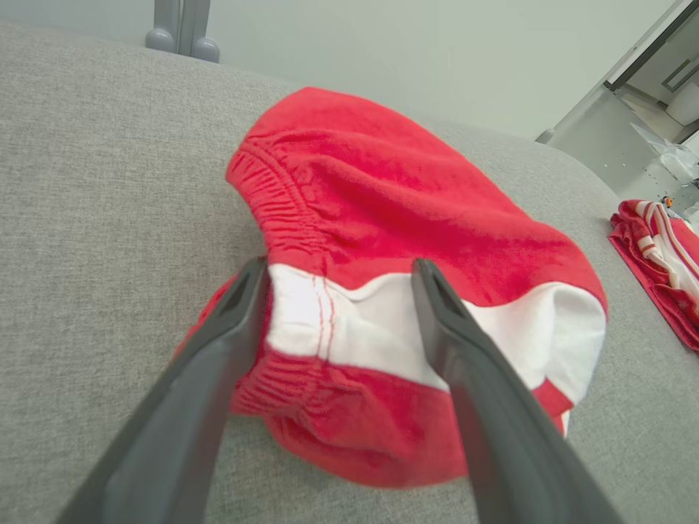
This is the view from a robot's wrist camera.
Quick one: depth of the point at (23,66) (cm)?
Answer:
18.3
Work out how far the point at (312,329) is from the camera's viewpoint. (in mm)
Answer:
92
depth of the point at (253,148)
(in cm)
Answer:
11.6
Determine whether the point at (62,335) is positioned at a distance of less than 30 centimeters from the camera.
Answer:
yes
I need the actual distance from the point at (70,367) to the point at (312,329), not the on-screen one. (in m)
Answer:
0.091
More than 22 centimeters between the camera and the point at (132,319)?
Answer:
no
